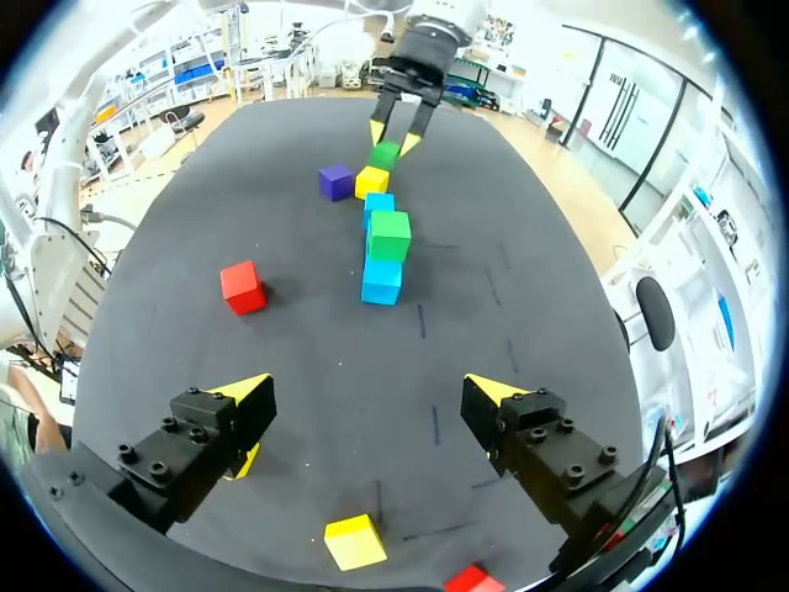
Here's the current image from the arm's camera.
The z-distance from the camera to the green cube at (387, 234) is 7.5 inches.
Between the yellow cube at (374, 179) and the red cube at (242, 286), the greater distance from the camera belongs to the yellow cube.
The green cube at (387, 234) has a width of 1.2 inches.
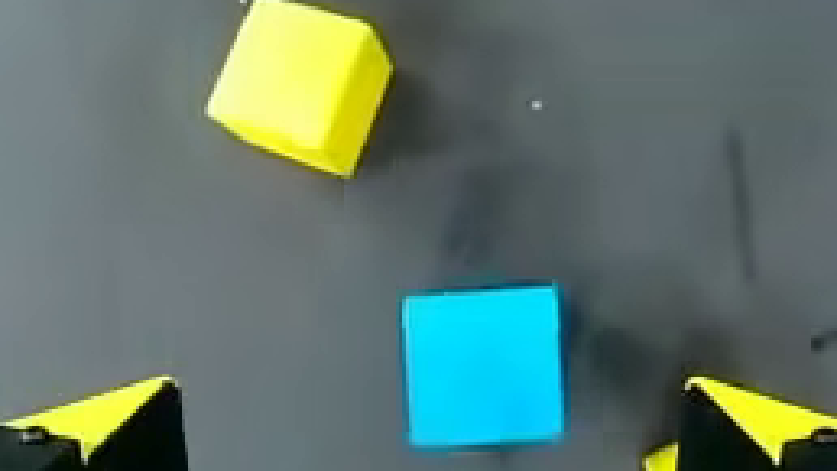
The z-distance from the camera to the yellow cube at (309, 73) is 5.6 inches.
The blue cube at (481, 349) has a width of 1.1 inches.
